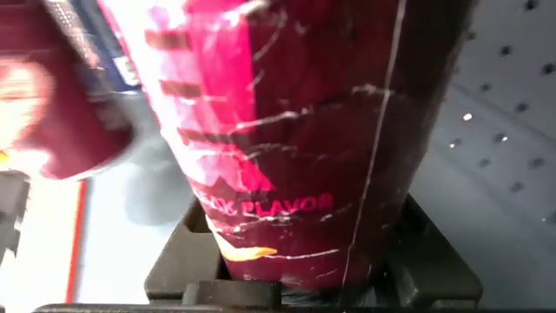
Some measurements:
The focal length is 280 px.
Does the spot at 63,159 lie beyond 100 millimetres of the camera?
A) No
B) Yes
B
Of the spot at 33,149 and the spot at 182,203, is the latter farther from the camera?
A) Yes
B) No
A
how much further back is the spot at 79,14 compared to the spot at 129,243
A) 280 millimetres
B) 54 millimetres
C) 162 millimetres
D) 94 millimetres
B
